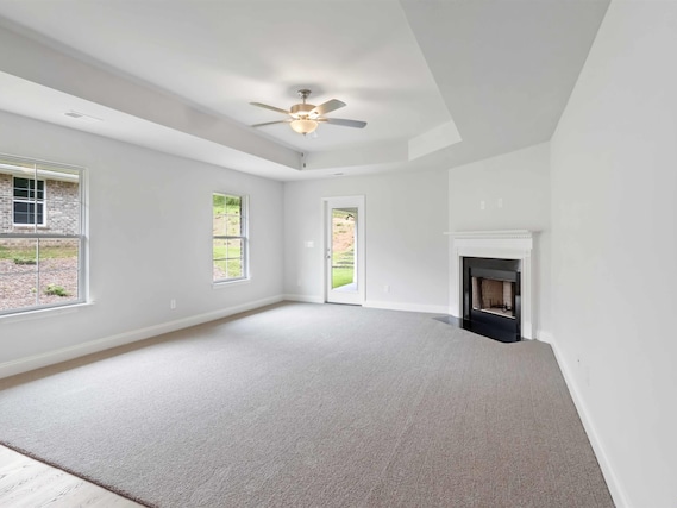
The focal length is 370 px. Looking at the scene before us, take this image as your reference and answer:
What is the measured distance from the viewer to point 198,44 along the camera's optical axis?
2793mm

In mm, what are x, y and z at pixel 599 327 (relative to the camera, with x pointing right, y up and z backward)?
(1506, -427, -2153)

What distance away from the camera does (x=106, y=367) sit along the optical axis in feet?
11.8

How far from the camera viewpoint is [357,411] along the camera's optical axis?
2675 millimetres

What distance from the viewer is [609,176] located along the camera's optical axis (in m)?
1.91

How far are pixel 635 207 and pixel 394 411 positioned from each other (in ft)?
6.36

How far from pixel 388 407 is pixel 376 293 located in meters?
4.05

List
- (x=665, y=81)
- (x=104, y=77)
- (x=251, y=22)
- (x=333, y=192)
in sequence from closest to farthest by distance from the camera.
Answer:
(x=665, y=81) < (x=251, y=22) < (x=104, y=77) < (x=333, y=192)

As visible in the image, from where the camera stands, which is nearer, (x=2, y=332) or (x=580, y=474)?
(x=580, y=474)

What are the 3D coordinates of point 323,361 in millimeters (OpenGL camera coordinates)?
(-163, -1106, -3779)

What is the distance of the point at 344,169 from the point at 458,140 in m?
2.16

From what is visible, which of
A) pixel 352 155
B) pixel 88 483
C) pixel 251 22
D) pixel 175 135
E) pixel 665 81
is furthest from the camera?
pixel 352 155

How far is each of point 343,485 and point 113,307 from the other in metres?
3.68

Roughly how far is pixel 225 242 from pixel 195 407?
3.79 meters

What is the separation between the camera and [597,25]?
2145 millimetres

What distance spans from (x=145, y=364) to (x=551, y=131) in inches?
196

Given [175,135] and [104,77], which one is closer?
[104,77]

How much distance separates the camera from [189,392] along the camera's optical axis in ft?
9.82

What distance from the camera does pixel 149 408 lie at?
8.84 ft

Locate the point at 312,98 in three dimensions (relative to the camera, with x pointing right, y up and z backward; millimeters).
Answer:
(-280, 1647, -3864)

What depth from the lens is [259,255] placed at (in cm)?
686

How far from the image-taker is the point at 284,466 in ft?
6.58
